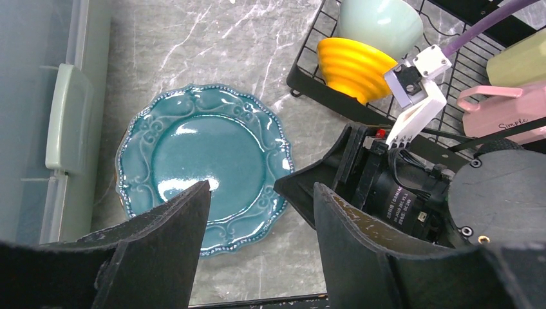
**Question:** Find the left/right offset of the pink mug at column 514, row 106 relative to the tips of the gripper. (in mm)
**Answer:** right by 334

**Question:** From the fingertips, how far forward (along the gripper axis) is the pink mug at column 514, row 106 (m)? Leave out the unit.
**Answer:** 0.212

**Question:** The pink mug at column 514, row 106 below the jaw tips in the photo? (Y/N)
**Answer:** N

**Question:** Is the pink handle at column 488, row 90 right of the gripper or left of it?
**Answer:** right

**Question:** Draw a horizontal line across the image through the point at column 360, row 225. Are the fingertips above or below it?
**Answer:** above

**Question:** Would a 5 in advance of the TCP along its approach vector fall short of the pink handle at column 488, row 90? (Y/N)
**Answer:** Y

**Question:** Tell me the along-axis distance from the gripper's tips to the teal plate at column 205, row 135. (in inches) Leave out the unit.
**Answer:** 6.2

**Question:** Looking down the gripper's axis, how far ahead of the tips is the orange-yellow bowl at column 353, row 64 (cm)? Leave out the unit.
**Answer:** 21.1

